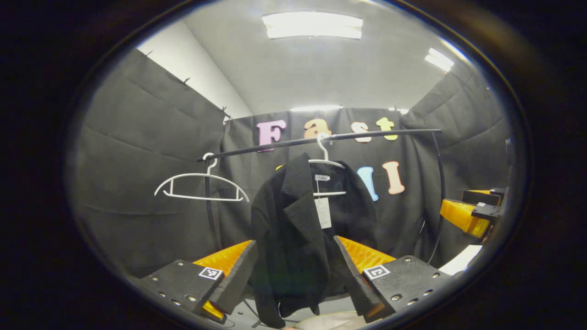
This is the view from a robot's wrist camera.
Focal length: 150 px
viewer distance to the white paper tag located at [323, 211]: 37 cm
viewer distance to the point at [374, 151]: 101 cm
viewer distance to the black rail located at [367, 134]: 41 cm
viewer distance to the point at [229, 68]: 184 cm
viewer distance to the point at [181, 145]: 77 cm
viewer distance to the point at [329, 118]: 125 cm
